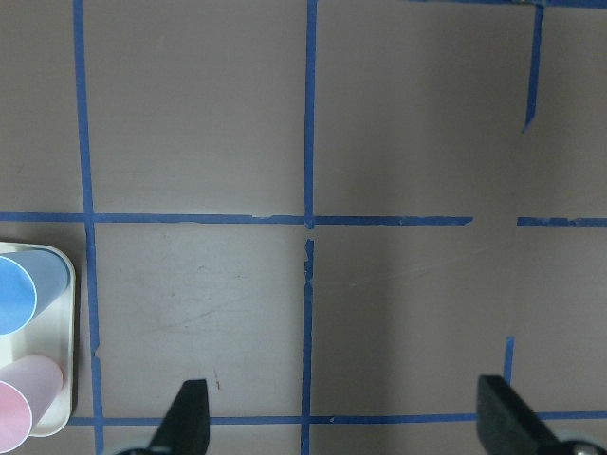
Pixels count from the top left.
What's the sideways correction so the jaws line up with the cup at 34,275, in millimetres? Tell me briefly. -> Probably 266 millimetres to the left.
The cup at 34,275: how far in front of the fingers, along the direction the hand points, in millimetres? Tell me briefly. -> Roughly 244 millimetres.
